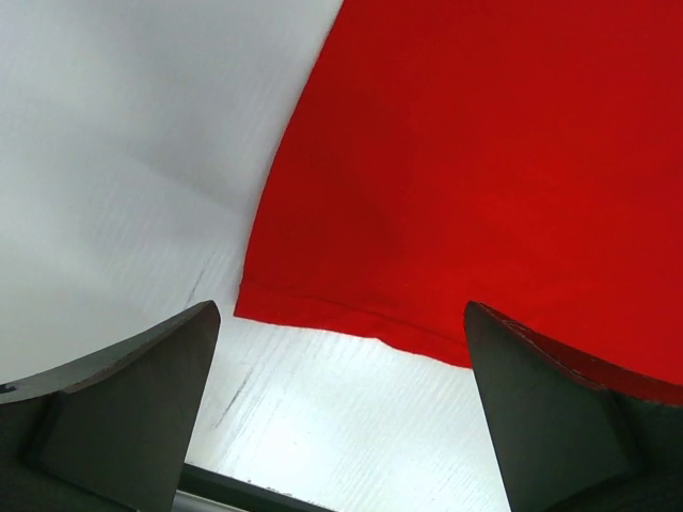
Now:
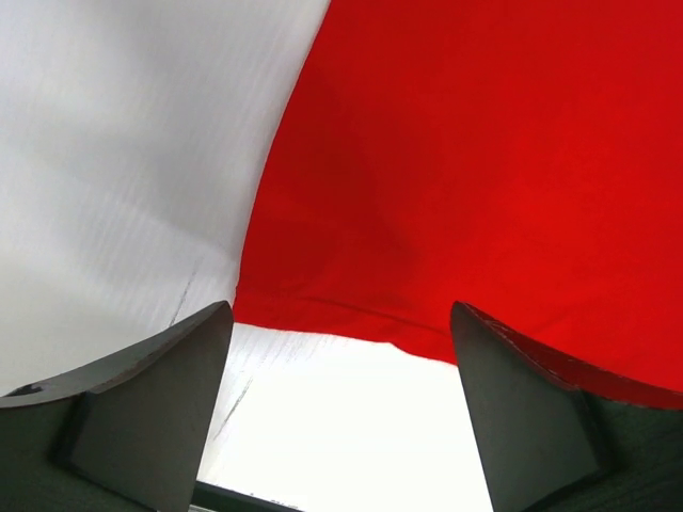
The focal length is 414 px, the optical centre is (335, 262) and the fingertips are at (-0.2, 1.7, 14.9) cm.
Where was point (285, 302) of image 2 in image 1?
[283, 299]
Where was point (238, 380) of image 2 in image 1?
[239, 371]
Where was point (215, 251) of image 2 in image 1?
[221, 251]
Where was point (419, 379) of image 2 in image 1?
[406, 373]
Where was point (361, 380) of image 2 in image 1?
[351, 373]
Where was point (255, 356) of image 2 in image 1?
[255, 349]
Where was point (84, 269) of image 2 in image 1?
[101, 266]
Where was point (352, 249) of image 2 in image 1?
[343, 250]
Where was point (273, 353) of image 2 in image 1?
[272, 347]
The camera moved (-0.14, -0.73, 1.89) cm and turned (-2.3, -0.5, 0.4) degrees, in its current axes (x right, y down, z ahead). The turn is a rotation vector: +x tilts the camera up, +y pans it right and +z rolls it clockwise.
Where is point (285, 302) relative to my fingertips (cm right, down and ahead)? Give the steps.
In image 1: (283, 299)
Lens distortion: small
With the camera's turn undone = (283, 299) rotated by (2.3, 0.5, -0.4) degrees = (287, 283)
Shift in y = 283 - 302 = -19 px
Pixels from centre = 283 - 262 = 21 px
Depth = (focal length * move down - pixels from centre * move ahead) / shift = (414 * (-0.73) - 21 * 1.89) / (-19) = (-302.22 - 39.69) / (-19) = -341.91 / (-19) = 18.0 cm
Right of the camera = (x - centre x) * depth / focal length = (285 - 335) * 18.0 / 414 = -2.2 cm
Down from the camera = (y - centre y) * depth / focal length = (302 - 262) * 18.0 / 414 = 1.7 cm
Offset = (right, down, depth) - fingertips = (-2.2, 1.7, 18.0) - (-0.2, 1.7, 14.9) = (-2.0, 0.0, 3.1) cm
Is that point where the fingertips would close? no
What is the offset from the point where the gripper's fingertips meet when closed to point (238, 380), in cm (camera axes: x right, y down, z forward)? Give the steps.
In image 1: (239, 371)
Lens distortion: small
With the camera's turn undone = (239, 371) rotated by (2.3, 0.5, -0.4) degrees = (244, 354)
Shift in y = 354 - 380 = -26 px
Pixels from centre = 354 - 262 = 92 px
Depth = (focal length * move down - pixels from centre * move ahead) / shift = (414 * (-0.73) - 92 * 1.89) / (-26) = (-302.22 - 173.88) / (-26) = -476.1 / (-26) = 18.3 cm
Right of the camera = (x - centre x) * depth / focal length = (238 - 335) * 18.3 / 414 = -4.3 cm
Down from the camera = (y - centre y) * depth / focal length = (380 - 262) * 18.3 / 414 = 5.2 cm
Offset = (right, down, depth) - fingertips = (-4.3, 5.2, 18.3) - (-0.2, 1.7, 14.9) = (-4.1, 3.5, 3.4) cm
Is that point where the fingertips would close? no
